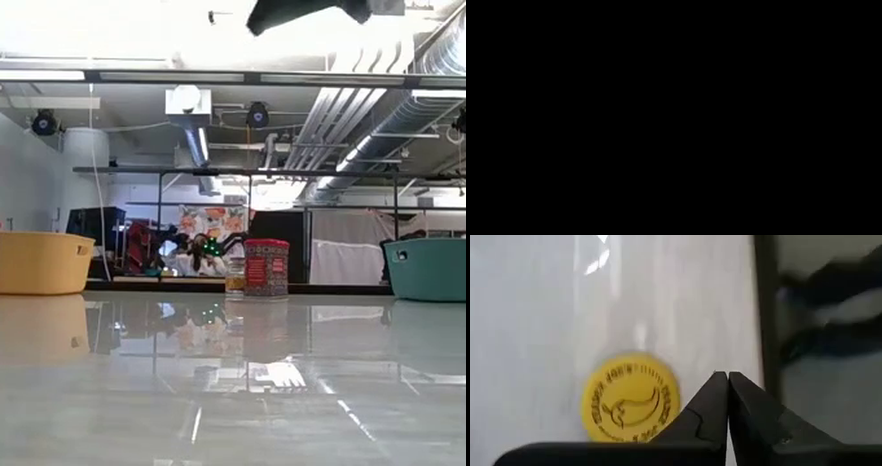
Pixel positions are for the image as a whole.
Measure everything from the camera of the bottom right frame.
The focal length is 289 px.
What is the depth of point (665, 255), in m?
0.269
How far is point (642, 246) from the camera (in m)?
0.263
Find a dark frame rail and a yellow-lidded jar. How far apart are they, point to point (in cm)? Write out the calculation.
Dark frame rail: at (764, 281), depth ≈ 29.4 cm
Yellow-lidded jar: at (631, 408), depth ≈ 14.1 cm
Gap in the image plane ≈ 13.4 cm
Depth gap = 29.4 − 14.1 = 15.3 cm
Distance = √(gap in the image plane² + depth gap²) = √(13.4² + 15.3²) = 20.3 cm
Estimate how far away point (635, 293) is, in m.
0.257
